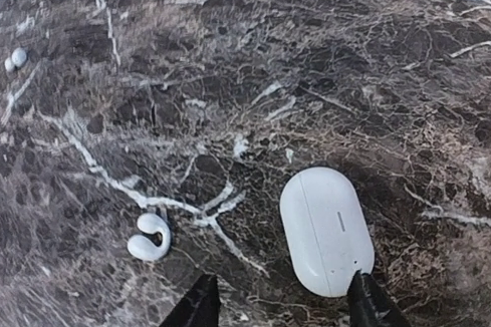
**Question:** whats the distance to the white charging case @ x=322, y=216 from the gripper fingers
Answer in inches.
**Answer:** 2.6 in in a straight line.

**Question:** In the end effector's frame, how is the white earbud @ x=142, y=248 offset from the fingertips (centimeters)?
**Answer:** Go 7.7 cm left, 5.0 cm down and 5.8 cm forward.

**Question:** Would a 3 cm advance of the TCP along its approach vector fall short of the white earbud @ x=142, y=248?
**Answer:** Yes

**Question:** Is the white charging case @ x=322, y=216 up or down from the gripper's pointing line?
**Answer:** You'd move down.

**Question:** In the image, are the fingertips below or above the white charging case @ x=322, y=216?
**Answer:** In the image, the fingertips are below the white charging case @ x=322, y=216.

